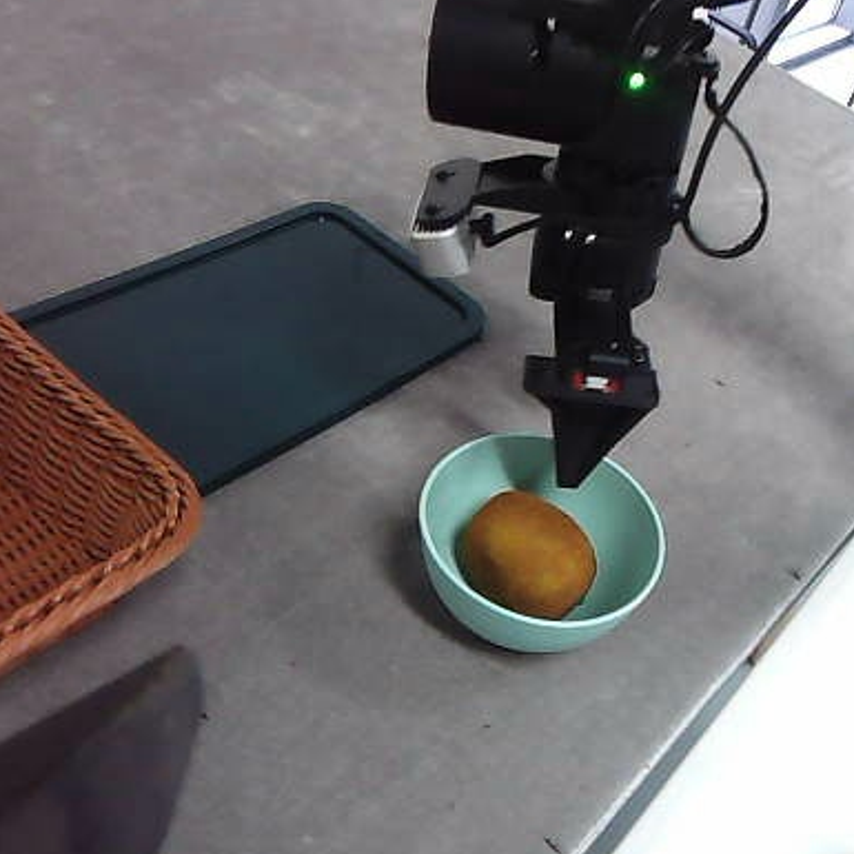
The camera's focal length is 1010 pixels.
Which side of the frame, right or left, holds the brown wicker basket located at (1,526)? left
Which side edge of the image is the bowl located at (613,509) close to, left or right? right
